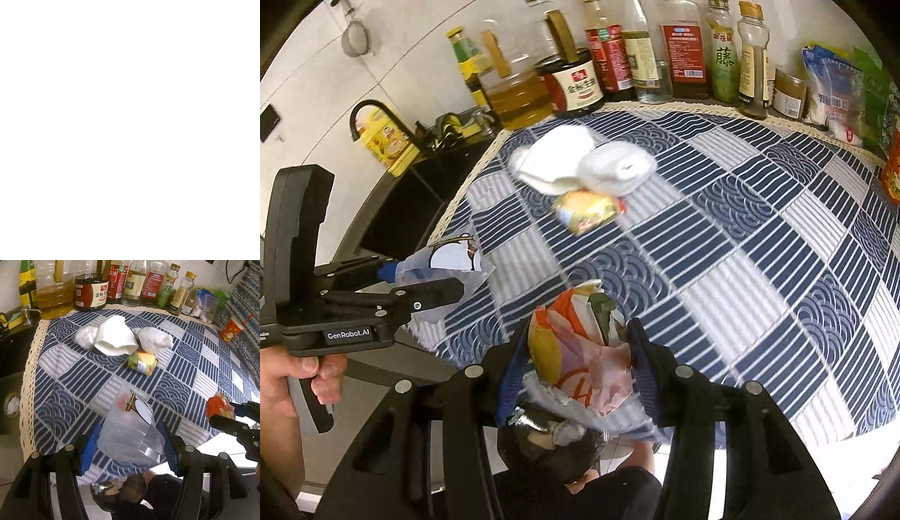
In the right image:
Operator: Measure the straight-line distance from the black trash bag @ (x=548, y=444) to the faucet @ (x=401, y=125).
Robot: About 93.8 centimeters, straight-line.
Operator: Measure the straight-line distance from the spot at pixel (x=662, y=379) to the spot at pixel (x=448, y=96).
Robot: About 76.0 centimeters, straight-line.
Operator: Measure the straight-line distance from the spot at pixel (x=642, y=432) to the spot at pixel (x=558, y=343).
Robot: About 11.6 centimeters, straight-line.
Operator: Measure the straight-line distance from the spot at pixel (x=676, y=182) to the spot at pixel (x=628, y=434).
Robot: About 24.5 centimeters, straight-line.
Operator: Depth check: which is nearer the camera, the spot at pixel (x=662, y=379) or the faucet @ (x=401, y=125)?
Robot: The spot at pixel (x=662, y=379) is in front.
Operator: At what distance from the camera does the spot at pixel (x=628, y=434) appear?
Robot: 15.0 centimeters from the camera.
